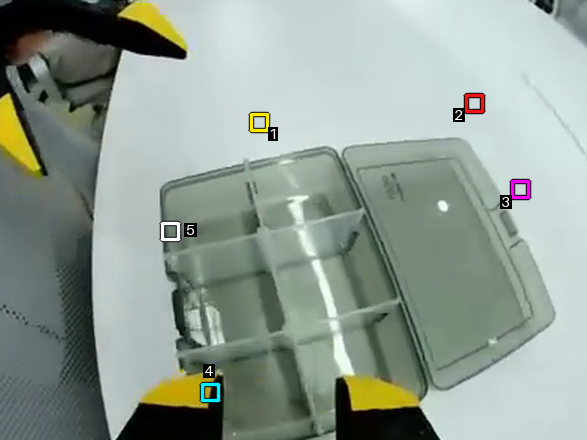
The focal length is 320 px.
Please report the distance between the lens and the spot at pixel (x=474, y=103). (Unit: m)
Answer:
Around 0.304 m.
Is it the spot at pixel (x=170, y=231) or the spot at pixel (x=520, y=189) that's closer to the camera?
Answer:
The spot at pixel (x=170, y=231).
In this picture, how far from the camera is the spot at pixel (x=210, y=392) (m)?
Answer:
Around 0.086 m.
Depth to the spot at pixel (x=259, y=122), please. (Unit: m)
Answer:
Around 0.280 m.
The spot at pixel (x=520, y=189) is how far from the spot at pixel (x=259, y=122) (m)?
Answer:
Around 0.258 m.
